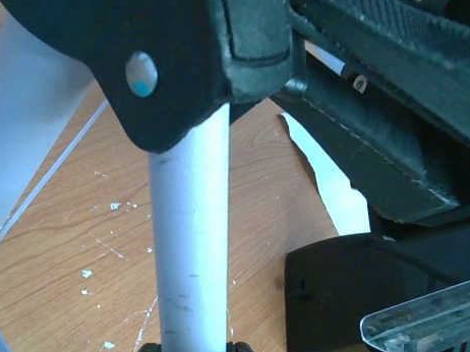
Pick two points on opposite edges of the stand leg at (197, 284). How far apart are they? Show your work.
True span ≈ 1.2 cm
Opposite edges: (158, 284), (226, 284)
Apparent span = 226 - 158 = 68 px
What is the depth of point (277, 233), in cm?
38.3
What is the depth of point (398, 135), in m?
0.095
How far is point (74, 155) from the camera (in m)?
0.283
